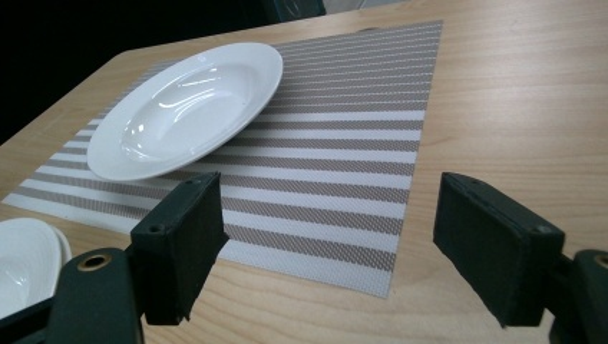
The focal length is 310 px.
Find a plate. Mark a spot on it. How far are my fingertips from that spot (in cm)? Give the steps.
Where the fingertips would meet: at (328, 189), depth ≈ 11.2 cm
Plate: at (197, 103), depth ≈ 36.6 cm
Forward = object depth - fingertip depth = 36.6 - 11.2 = 25.4 cm
Right of the fingertips ≈ -13.4 cm
Down from the fingertips ≈ -8.6 cm
Straight-line distance = √(forward² + right² + down²) = √(25.4² + (-13.4)² + (-8.6)²) = 30.0 cm
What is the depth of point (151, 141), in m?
0.336
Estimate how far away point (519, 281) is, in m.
0.064
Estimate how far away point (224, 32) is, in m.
1.463
